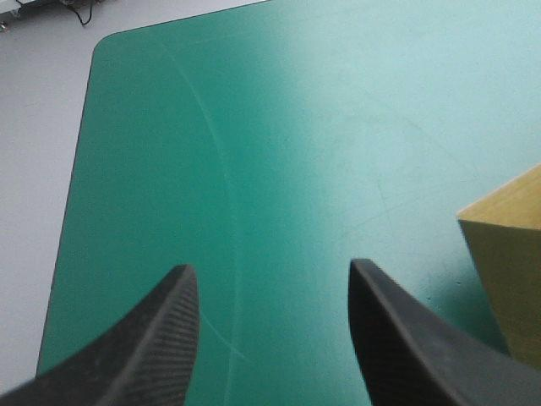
From the lens, the spot at pixel (363, 73) is about 50.2 centimeters away.
Looking through the camera, the spot at pixel (386, 217) is about 40.9 centimeters away.
Looking through the camera, the spot at pixel (30, 215) is about 49.4 centimeters away.
Checking the spot at pixel (58, 247) against the spot at pixel (95, 84), the farther from the camera turns out to be the spot at pixel (95, 84).
